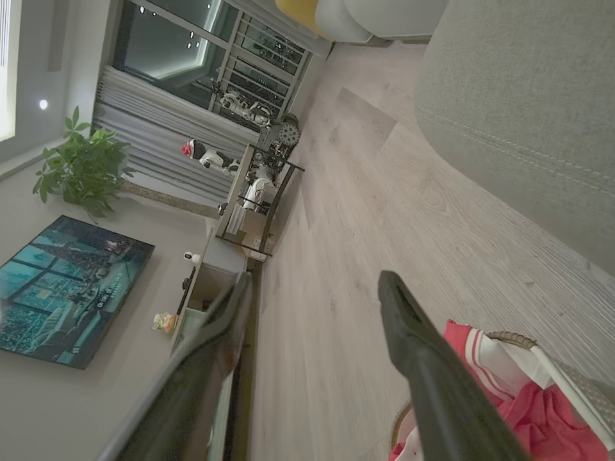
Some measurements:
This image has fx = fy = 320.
### Is the distance from the camera to the surface at column 77, row 330 smaller than the distance from the camera to the surface at column 292, row 49? True or false?
true

### How far is the surface at column 350, row 138 from where the picture was taken (meters)? Leave out the unit.
1.72

### Say the depth of the surface at column 49, row 343. In meters, please. Leave out the unit.
1.81

### At what distance from the camera does the surface at column 190, row 266 appear (meters)? Leave out the unit.
2.75

### How far would I have to move to get from the surface at column 15, row 378 to the surface at column 292, row 49 in a straight line (meters)? Leave out the unit.
3.68

### Find the depth of the surface at column 15, row 378. In meters, please. Leave out the unit.
1.65

### Find the distance between the surface at column 175, row 33 and the camera. In meters, please. Leave out the unit.
3.49

